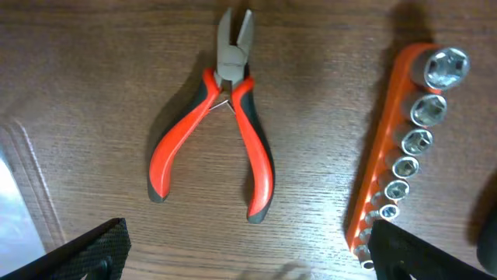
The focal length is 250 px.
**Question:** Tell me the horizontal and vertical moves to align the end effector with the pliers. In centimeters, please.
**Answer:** Left 0.7 centimetres and up 5.1 centimetres

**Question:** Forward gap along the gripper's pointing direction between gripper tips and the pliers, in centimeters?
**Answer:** About 4.4 centimetres

